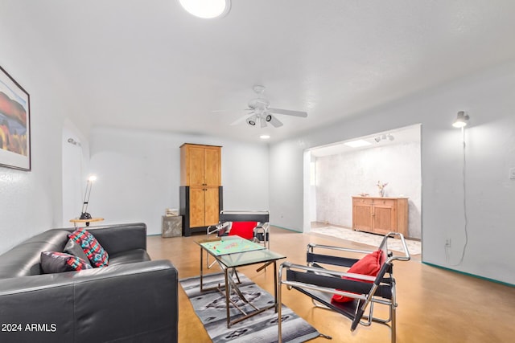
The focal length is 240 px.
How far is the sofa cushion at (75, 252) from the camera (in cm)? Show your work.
Opposite edges: (63, 248), (90, 263)
Actual size ≈ 25.7 cm
Apparent size = √((90 − 63)² + (263 − 248)²) = 31 px
Distance from the camera = focal length × actual size / apparent size = 240 × 25.7 / 31 = 199.0 cm
